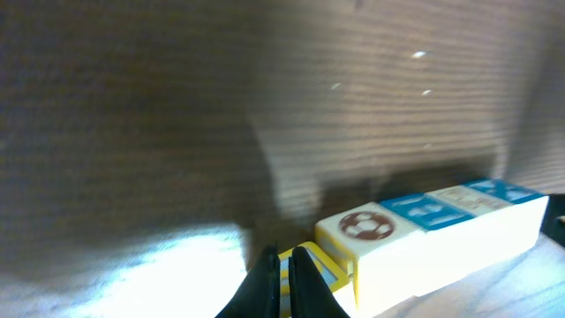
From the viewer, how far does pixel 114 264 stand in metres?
0.091

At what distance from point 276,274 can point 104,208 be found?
2.16 inches

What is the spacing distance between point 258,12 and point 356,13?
1.53 inches

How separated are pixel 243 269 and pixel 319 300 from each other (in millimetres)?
59

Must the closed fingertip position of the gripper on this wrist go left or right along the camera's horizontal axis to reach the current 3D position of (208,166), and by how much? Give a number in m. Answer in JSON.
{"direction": "left", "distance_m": 0.024}

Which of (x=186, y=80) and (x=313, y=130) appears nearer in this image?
(x=186, y=80)

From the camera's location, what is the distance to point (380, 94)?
0.120 meters

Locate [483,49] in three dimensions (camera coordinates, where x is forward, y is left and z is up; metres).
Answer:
(0.141, -0.099, 0.055)

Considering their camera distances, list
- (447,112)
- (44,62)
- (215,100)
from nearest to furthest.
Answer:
(44,62)
(215,100)
(447,112)

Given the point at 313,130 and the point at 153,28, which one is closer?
the point at 153,28

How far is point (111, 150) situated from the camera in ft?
0.269

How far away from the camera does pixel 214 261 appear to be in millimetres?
106

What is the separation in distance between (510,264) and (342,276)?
0.649ft

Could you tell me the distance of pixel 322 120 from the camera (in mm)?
111

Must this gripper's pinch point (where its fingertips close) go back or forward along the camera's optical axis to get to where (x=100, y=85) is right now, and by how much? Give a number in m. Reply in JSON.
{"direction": "back", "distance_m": 0.018}

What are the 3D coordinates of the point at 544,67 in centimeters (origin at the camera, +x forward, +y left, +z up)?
(16.9, -15.5, 5.5)

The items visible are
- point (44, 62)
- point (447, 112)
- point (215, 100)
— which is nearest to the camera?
point (44, 62)

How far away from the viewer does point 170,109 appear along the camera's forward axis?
0.086 m

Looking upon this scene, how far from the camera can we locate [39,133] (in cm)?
7.4

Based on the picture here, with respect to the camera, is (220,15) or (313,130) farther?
(313,130)

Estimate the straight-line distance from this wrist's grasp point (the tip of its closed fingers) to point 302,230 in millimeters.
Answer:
27

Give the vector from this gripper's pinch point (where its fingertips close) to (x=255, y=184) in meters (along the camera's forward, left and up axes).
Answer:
(0.010, 0.010, 0.025)

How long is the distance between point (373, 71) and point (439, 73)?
0.130 ft

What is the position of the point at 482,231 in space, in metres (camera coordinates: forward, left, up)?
(0.125, -0.087, -0.032)

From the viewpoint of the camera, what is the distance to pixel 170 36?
0.081 meters

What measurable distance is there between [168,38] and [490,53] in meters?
0.153

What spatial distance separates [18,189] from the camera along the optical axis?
7.5 cm
